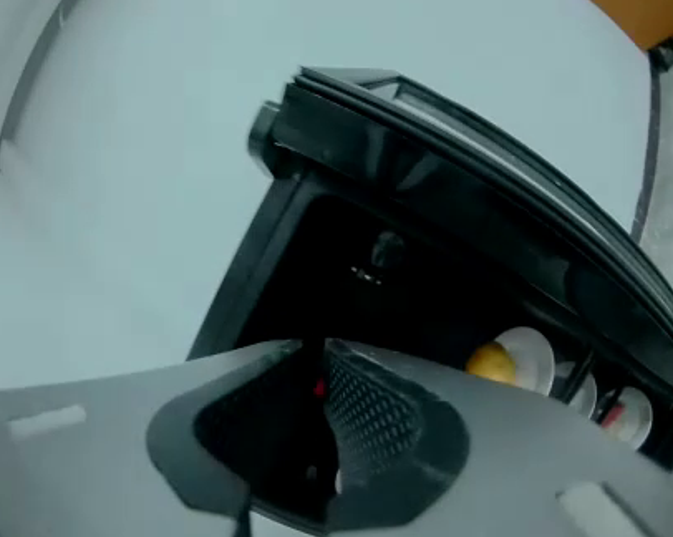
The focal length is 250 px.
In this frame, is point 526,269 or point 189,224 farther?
point 189,224

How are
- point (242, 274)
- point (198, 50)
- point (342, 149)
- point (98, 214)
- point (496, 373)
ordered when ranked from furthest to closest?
point (98, 214)
point (198, 50)
point (496, 373)
point (242, 274)
point (342, 149)

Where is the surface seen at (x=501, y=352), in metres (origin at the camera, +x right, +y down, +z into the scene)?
(0.225, 0.121, 0.314)

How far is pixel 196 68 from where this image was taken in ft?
1.664

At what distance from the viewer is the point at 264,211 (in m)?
0.183

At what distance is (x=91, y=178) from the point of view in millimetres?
589

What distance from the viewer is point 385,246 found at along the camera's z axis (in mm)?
215

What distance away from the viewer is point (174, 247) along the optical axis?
613 millimetres

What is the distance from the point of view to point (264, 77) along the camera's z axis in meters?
0.509

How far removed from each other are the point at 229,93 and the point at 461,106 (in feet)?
1.850

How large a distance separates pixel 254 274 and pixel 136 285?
0.712 meters

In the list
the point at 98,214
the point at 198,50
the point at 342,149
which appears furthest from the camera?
the point at 98,214

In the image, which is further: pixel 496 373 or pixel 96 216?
pixel 96 216

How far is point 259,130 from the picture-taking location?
0.132 meters

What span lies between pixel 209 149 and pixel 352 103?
1.965 ft

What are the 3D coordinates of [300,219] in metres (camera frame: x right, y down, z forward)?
(-0.027, -0.036, 0.183)

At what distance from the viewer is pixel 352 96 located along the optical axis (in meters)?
0.113

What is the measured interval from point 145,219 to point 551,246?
84.6 cm

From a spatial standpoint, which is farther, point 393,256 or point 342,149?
point 393,256

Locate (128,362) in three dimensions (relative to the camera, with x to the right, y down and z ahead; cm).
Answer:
(-64.8, 32.6, 64.3)

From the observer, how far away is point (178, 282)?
0.632 m

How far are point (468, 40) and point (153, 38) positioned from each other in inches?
38.97
